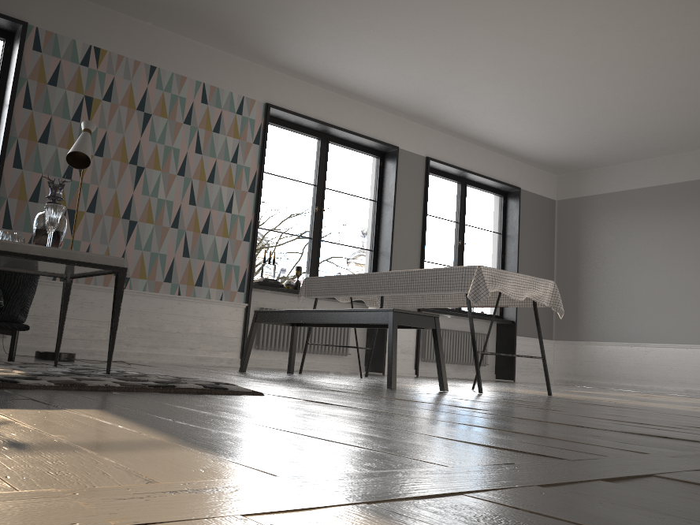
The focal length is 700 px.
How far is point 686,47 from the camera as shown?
591cm

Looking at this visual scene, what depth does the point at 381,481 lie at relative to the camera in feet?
3.04

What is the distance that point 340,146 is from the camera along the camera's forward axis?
787cm

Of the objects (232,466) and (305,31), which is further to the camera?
(305,31)

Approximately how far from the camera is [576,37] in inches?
231

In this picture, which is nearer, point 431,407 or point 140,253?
point 431,407

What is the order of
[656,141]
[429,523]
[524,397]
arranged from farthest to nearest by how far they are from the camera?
1. [656,141]
2. [524,397]
3. [429,523]

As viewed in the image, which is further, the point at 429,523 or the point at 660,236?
the point at 660,236

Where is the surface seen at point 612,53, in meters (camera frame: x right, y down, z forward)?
(2.35, -1.87, 6.13)

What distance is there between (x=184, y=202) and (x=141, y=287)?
34.2 inches

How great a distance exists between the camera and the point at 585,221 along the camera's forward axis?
31.8 feet

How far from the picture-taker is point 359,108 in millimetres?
7799

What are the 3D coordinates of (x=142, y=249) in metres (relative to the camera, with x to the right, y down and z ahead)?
(-1.81, -0.12, 6.11)

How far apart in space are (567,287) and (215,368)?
5.86 meters

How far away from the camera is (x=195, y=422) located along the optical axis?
4.98 feet

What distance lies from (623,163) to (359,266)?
38.9 m

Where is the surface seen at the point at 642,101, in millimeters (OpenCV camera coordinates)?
(3056, -1681, 7147)

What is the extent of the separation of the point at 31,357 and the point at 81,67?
8.01 ft

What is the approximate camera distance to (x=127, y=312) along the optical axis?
19.7ft

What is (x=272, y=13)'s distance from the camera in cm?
588

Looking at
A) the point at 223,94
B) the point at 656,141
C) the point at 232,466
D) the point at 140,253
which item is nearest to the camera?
the point at 232,466

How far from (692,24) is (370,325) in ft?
11.8

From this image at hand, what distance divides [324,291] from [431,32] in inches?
96.8
